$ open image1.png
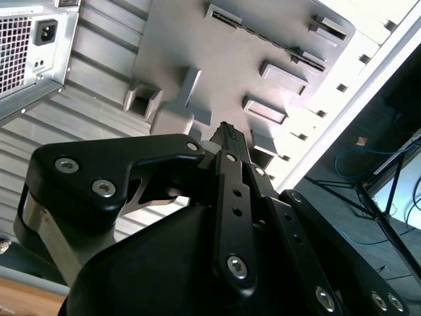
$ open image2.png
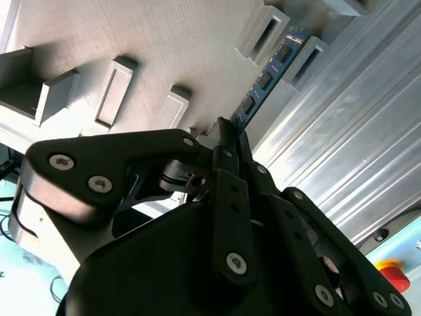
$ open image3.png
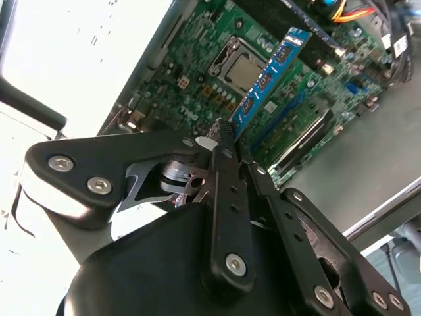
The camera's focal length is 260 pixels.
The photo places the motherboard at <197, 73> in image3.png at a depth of 315 millimetres.
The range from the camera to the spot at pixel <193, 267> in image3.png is 68 millimetres.
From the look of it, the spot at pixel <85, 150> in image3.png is 84 millimetres from the camera.
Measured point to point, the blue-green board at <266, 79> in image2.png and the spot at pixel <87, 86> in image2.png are 144 millimetres apart.
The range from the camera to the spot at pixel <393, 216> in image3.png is 226 millimetres.
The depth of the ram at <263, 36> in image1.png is 289 millimetres.
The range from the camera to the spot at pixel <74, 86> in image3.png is 183 millimetres.
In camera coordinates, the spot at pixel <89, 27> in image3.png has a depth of 164 millimetres.
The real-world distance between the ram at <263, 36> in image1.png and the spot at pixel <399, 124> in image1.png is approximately 1235 millimetres.
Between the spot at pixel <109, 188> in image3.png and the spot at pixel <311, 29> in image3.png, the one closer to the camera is the spot at pixel <109, 188> in image3.png.
